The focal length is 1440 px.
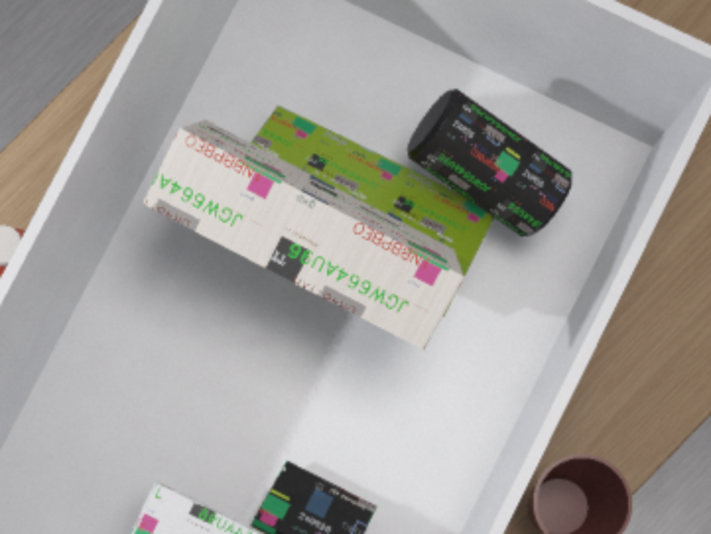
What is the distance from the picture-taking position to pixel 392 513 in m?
1.215

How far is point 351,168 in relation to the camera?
1195mm

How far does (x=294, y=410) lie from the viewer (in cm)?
123.0

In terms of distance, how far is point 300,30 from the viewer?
1.294m

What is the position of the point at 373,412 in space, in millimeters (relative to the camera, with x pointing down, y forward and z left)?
(124, 1231, -15)

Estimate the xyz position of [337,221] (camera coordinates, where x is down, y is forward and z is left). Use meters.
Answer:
(-0.031, 1.018, 0.013)

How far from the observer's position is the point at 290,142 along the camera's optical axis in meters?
1.195

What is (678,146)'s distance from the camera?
107.0cm

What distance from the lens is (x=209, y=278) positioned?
125.0cm

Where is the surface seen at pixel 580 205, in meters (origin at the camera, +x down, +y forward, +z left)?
(-0.052, 1.270, -0.193)

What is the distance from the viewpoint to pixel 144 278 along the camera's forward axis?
1249 mm

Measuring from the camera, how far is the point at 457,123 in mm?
1142
